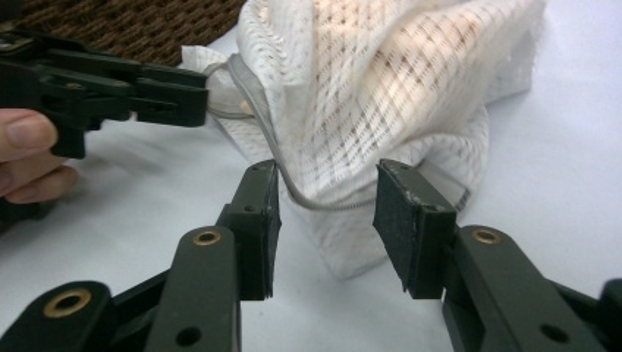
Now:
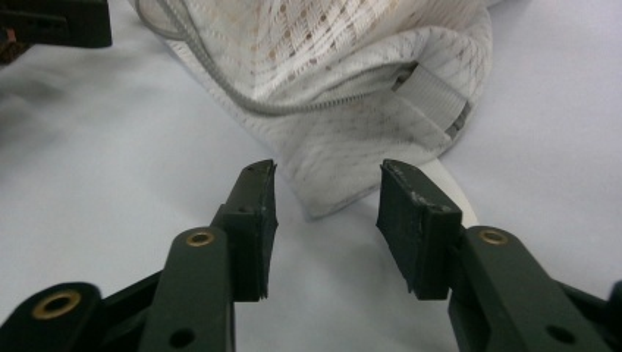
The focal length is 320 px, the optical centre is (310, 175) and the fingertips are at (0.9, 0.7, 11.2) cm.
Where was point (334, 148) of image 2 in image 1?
[356, 220]
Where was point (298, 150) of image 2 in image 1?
[326, 220]
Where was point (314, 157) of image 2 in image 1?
[339, 227]
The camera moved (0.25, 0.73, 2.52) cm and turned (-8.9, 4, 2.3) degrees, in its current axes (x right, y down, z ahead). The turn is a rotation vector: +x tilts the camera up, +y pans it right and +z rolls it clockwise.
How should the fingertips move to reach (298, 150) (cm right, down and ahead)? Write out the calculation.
Same point in image 1: (326, 220)
Lens distortion: small
Corrected for the turn = (326, 220) rotated by (8.9, -4, -2.3) degrees = (304, 170)
Parallax in y = 170 − 150 = 20 px
Pixels from centre = 170 − 175 = -5 px
Depth = (focal length × move down − pixels from centre × move ahead) ÷ parallax = (320 × 0.73 − (-5) × 2.52) ÷ 20 = (233.6 − (-12.6)) ÷ 20 = 246.2 ÷ 20 = 12.3 cm
Right of the camera = (x − centre x) × depth ÷ focal length = (298 − 310) × 12.3 ÷ 320 = -0.5 cm
Down from the camera = (y − centre y) × depth ÷ focal length = (150 − 175) × 12.3 ÷ 320 = -1.0 cm
Offset = (right, down, depth) − fingertips = (-0.5, -1.0, 12.3) − (0.9, 0.7, 11.2) = (-1.4, -1.7, 1.1) cm
Would the fingertips close on that exact spot? no
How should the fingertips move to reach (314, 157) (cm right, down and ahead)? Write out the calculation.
Same point in image 1: (339, 227)
Lens distortion: small
Corrected for the turn = (339, 227) rotated by (8.9, -4, -2.3) degrees = (317, 176)
Parallax in y = 176 − 157 = 19 px
Pixels from centre = 176 − 175 = 1 px
Depth = (focal length × move down − pixels from centre × move ahead) ÷ parallax = (320 × 0.73 − 1 × 2.52) ÷ 19 = (233.6 − 2.52) ÷ 19 = 231.08 ÷ 19 = 12.2 cm
Right of the camera = (x − centre x) × depth ÷ focal length = (314 − 310) × 12.2 ÷ 320 = 0.2 cm
Down from the camera = (y − centre y) × depth ÷ focal length = (157 − 175) × 12.2 ÷ 320 = -0.7 cm
Offset = (right, down, depth) − fingertips = (0.2, -0.7, 12.2) − (0.9, 0.7, 11.2) = (-0.7, -1.4, 1.0) cm
Would the fingertips close on that exact spot? maybe
